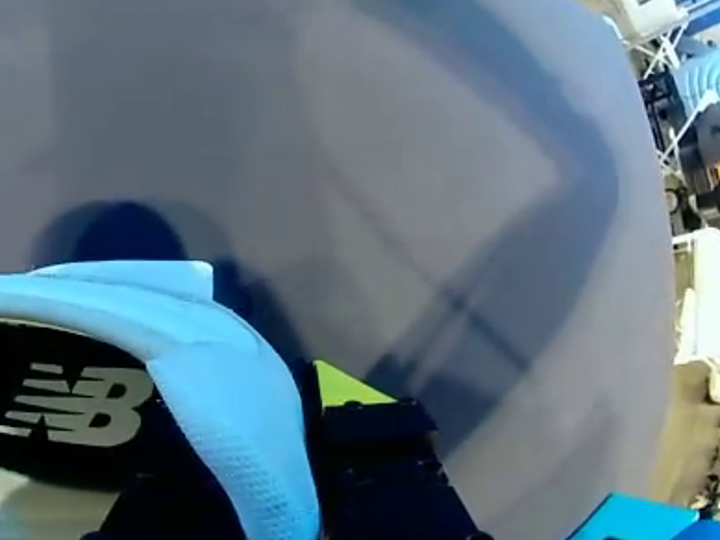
[request] Please report the distance between the lens and the surface at [111, 26]. Tell me briefly.
[reply] Seen from the camera, the surface at [111, 26] lies at a depth of 14.0cm.
[request] Answer this for the image: the surface at [371, 24] closer to the camera than the surface at [546, 71]?
[reply] Yep
[request] Tell me the distance between the surface at [539, 154] and the surface at [111, 26]. Tell me briefly.
[reply] Taking depth into account, the surface at [539, 154] and the surface at [111, 26] are 31.0cm apart.
[request] Estimate depth: the surface at [274, 283]. Tell me briefly.
[reply] From the lens, the surface at [274, 283] is about 17.9cm away.
[request] In this picture, how far from the camera is the surface at [378, 104]? Tell me briefly.
[reply] From the viewpoint of this photo, the surface at [378, 104] is 21.2cm away.
